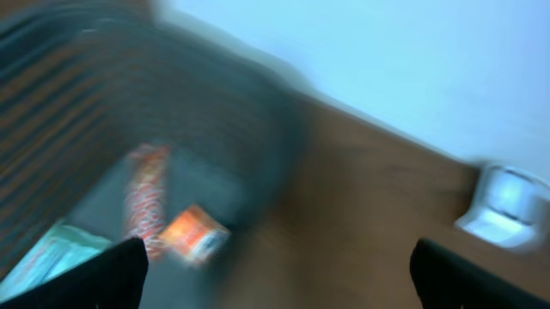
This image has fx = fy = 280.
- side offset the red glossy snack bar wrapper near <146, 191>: left: 0.210 metres
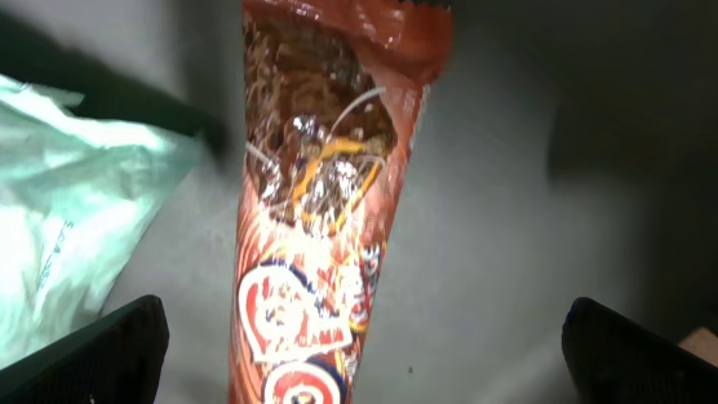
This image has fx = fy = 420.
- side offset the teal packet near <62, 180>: left: 0.070 metres
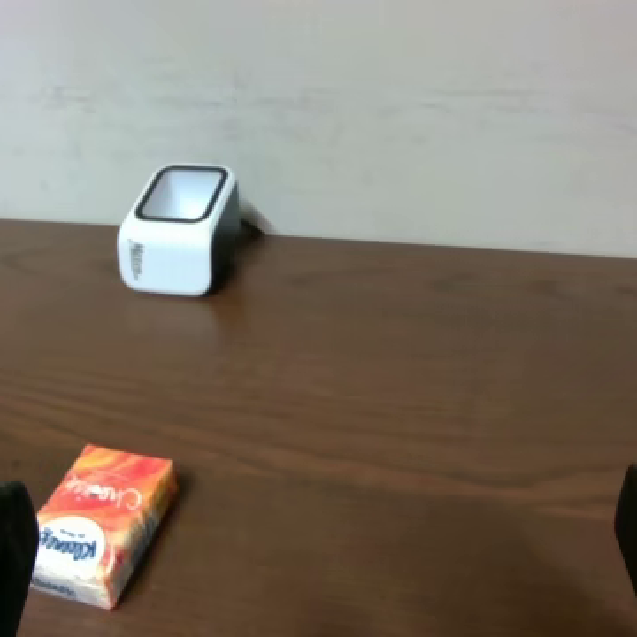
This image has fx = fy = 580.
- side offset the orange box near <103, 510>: left: 0.103 metres
